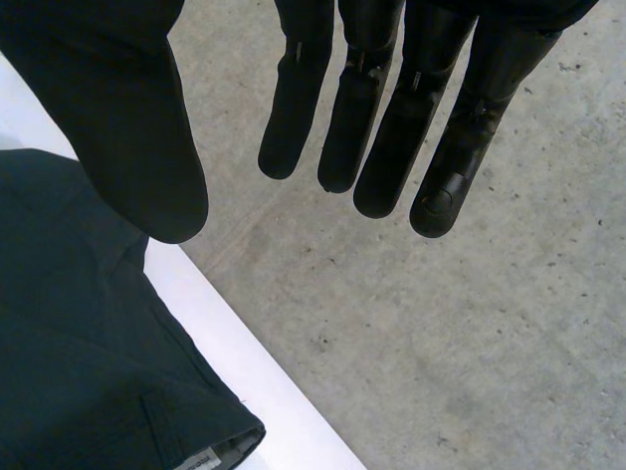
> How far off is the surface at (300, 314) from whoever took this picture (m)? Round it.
Approx. 0.59 metres
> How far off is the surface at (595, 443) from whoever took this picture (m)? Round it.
Approx. 0.48 metres
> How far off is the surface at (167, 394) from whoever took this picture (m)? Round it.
Approx. 0.30 metres
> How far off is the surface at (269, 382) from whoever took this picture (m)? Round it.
Approx. 0.54 metres
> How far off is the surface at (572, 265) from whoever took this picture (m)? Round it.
Approx. 0.49 metres
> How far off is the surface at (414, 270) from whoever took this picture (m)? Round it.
Approx. 0.55 metres
